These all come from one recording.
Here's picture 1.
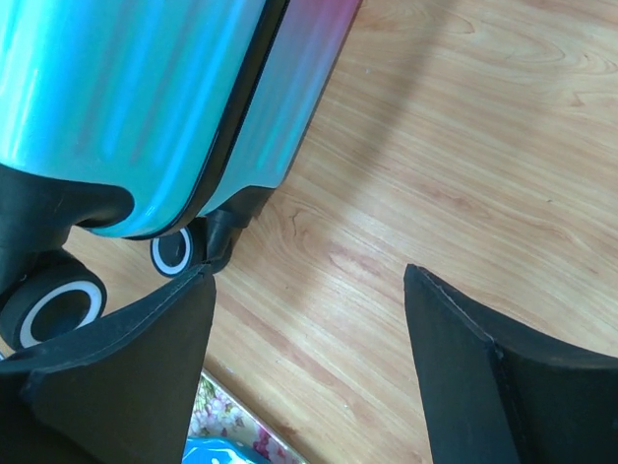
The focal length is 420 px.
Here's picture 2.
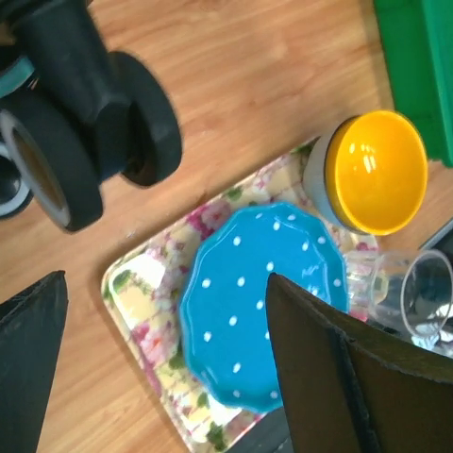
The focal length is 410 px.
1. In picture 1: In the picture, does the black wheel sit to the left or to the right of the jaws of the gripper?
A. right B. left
B
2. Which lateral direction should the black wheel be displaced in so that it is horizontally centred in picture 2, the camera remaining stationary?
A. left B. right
B
